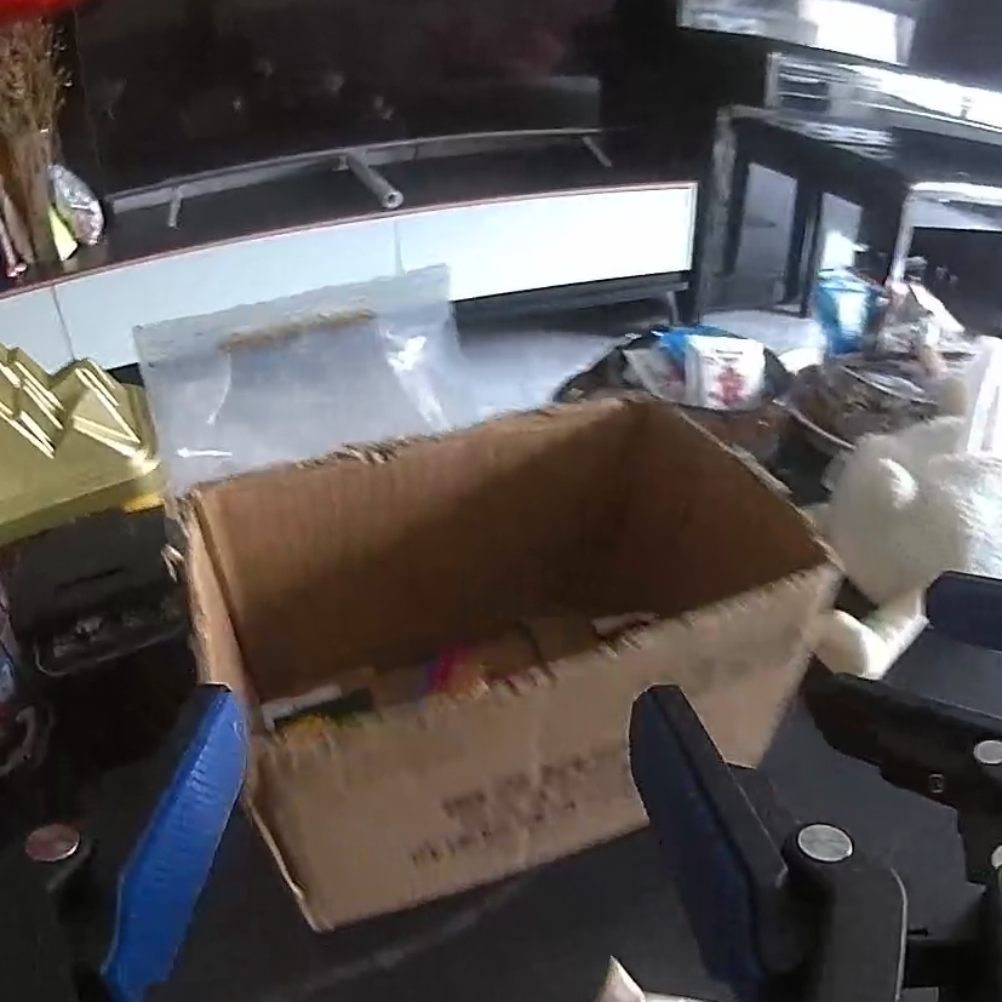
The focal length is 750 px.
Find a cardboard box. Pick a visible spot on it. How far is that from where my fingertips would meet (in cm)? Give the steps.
Where the fingertips would meet: at (435, 702), depth ≈ 13.1 cm
Cardboard box: at (382, 555), depth ≈ 36.5 cm
Ahead = object depth − fingertip depth = 36.5 − 13.1 = 23.4 cm
Right of the fingertips ≈ -2.7 cm
Down from the fingertips ≈ -1.2 cm
Total distance = √(ahead² + right² + down²) = √(23.4² + (-2.7)² + (-1.2)²) = 23.6 cm
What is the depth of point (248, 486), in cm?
32.2
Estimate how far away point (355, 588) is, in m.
0.371
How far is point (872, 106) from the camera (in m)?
1.282
